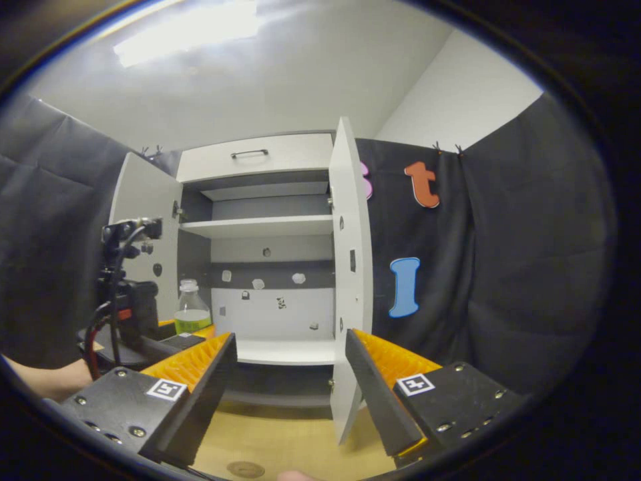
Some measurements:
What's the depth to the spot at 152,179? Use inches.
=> That's 15.3in.
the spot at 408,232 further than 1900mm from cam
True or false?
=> false
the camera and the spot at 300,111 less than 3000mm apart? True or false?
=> true
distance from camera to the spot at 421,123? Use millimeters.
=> 1459mm, roughly.
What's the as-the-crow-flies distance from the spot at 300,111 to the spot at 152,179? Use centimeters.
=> Around 202.6cm.
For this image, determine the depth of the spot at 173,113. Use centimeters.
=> Close to 142.1cm.
